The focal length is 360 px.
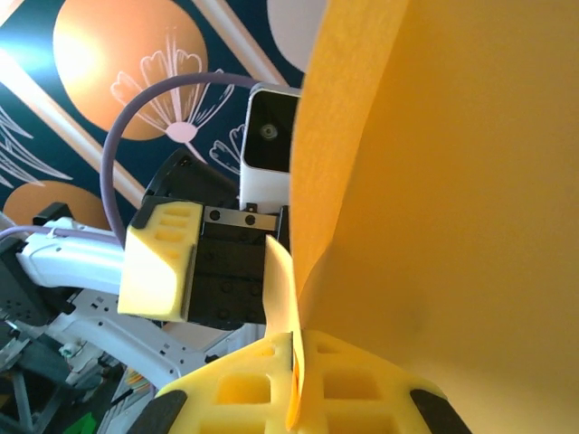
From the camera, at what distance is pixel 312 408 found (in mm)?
59

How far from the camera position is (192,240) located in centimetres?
14.9

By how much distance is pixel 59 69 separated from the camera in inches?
24.36

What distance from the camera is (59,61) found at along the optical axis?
613mm

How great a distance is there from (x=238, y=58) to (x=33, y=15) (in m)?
0.33

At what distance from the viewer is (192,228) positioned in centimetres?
15.6

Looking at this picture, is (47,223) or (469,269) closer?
(469,269)

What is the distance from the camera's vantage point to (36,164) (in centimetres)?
70.0

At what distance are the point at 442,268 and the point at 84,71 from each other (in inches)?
27.28

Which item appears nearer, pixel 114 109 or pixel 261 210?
pixel 261 210

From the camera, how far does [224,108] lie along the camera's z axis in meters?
0.67

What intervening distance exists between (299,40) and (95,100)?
387 mm

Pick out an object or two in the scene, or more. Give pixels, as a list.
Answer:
- paper [452, 181]

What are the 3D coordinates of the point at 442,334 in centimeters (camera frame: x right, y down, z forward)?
(6.8, 5.0, 15.8)

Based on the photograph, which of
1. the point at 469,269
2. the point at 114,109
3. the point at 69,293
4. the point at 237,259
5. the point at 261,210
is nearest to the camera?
the point at 469,269

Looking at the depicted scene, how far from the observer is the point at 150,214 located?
152mm

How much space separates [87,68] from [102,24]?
0.08 meters

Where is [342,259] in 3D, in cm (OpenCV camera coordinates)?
(2.4, 1.7, 16.0)
